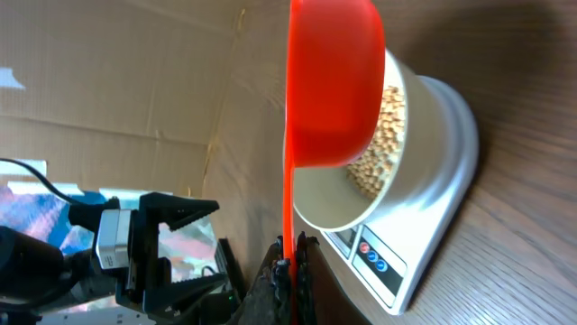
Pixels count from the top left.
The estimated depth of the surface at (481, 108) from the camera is 24.5 cm.
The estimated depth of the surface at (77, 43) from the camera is 77.6 cm.
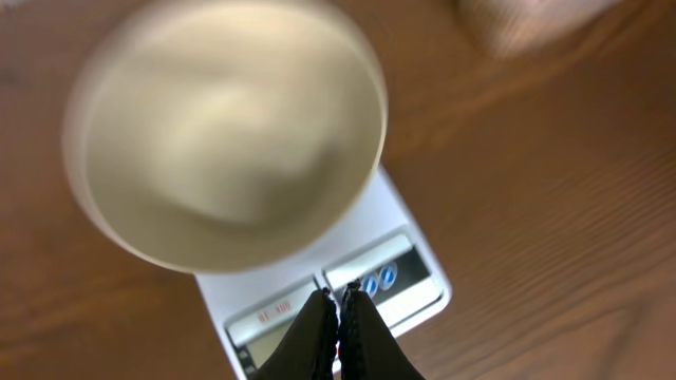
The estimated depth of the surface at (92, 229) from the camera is 27.2 cm.
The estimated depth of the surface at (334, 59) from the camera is 21.4 cm.
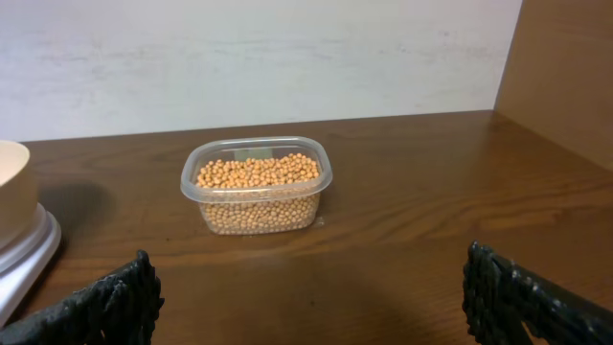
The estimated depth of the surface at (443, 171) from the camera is 46.8 cm.
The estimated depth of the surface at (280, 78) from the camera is 57.1 cm.
